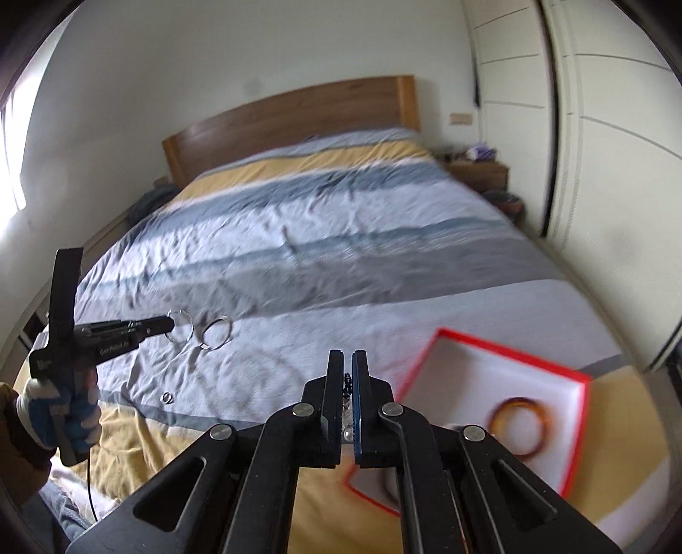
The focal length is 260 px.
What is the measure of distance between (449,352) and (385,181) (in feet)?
2.57

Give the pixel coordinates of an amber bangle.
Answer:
(518, 426)

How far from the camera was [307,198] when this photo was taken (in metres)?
0.86

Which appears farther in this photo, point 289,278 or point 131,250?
point 131,250

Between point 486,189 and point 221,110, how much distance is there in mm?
1863

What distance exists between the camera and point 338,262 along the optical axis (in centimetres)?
50.9

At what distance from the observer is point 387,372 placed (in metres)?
0.30

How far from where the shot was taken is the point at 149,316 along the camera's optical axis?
0.47 metres

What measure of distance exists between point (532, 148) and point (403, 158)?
0.74 metres

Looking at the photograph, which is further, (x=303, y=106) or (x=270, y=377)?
(x=303, y=106)

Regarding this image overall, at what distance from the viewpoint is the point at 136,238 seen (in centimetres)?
103.2

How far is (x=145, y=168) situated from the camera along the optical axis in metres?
1.53

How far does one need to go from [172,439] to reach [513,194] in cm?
183.8

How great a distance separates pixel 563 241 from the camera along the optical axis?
95.6cm

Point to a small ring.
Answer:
(166, 397)

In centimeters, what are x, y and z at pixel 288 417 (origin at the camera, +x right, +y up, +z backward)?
(-1.8, -3.9, -7.2)

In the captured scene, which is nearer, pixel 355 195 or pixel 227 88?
pixel 355 195

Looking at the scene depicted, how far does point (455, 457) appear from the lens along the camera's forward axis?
0.199 feet

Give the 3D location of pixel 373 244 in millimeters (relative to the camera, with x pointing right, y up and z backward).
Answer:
(57, 97, -549)

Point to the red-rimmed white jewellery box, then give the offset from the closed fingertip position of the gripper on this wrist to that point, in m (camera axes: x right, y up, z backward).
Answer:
(469, 358), offset (0.149, -0.047, -0.159)
